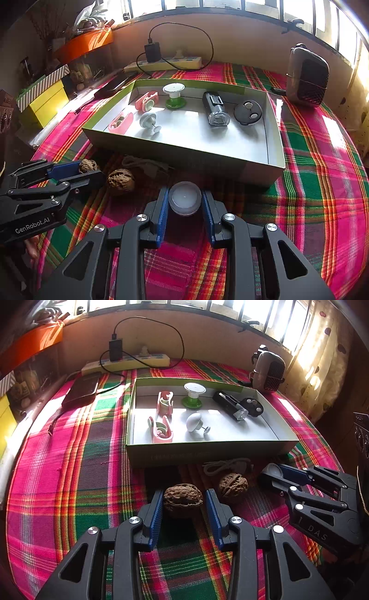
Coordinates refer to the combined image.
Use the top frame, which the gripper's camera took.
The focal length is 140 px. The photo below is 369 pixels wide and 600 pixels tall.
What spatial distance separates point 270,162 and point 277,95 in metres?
0.219

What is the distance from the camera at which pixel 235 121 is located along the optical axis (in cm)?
18.9

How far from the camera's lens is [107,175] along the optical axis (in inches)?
5.83

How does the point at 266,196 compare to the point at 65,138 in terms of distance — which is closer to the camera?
the point at 266,196

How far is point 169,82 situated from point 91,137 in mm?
156

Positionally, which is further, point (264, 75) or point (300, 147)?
point (264, 75)

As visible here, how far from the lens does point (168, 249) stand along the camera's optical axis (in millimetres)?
99

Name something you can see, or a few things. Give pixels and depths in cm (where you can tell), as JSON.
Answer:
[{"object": "open box", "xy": [185, 149], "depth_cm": 11.9}, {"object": "small round clear-plastic cap", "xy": [185, 198]}]

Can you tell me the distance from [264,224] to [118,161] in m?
0.173

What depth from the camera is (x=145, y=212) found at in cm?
8.5

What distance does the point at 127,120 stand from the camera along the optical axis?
18.9 cm

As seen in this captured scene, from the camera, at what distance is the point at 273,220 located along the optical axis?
10.3cm

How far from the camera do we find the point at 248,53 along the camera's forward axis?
1.184ft

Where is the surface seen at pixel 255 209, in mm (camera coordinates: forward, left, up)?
(112, -67, -51)

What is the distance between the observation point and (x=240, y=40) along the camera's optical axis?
33.2 cm

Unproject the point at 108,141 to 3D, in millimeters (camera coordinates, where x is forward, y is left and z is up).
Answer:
(154, 91, 17)

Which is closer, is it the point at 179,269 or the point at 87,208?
the point at 179,269

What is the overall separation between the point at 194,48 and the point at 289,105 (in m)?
0.378
